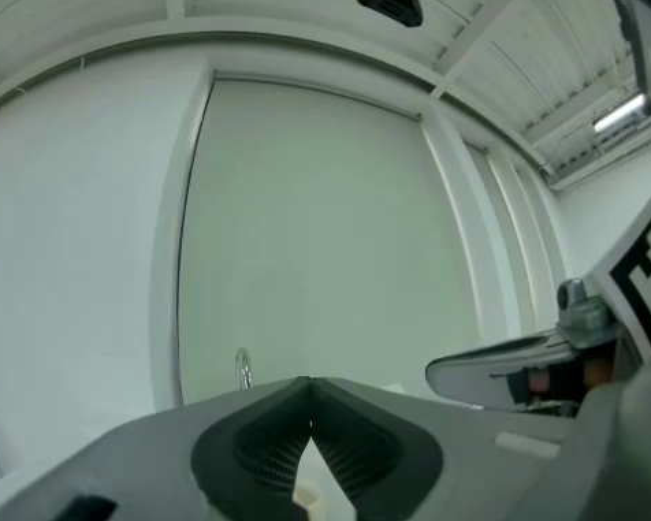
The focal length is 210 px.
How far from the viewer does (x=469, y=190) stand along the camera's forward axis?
119.1 cm

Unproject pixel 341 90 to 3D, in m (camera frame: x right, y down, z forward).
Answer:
(0.126, -1.192, 1.249)

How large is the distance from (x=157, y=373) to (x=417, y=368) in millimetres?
1001

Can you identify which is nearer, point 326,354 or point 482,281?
point 326,354

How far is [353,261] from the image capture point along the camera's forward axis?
870 mm

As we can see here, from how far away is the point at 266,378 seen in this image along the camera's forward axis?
2.034 ft

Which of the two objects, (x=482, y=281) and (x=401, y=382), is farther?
(x=482, y=281)

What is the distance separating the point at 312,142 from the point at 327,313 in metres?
0.860

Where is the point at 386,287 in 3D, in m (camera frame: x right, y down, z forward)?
(0.269, 0.118, 0.891)

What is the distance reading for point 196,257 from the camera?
663mm

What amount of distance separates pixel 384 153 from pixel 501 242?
93.1cm

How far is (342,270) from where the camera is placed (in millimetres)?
841

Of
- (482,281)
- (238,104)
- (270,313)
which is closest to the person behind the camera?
(270,313)

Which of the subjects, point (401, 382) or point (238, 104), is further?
point (238, 104)

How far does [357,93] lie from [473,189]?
1.036 metres

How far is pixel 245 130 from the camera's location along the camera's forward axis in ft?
2.976

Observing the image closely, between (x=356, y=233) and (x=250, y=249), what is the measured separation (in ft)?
1.506

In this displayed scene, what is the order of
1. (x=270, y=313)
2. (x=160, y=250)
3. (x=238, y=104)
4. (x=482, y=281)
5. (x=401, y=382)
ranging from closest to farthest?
(x=160, y=250) → (x=270, y=313) → (x=401, y=382) → (x=238, y=104) → (x=482, y=281)

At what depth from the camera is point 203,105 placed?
2.852 feet

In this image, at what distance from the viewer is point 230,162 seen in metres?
0.826

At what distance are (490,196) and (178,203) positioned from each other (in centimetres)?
226.7

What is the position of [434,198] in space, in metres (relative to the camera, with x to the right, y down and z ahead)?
(0.684, -0.394, 1.221)

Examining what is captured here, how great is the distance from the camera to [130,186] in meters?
0.499
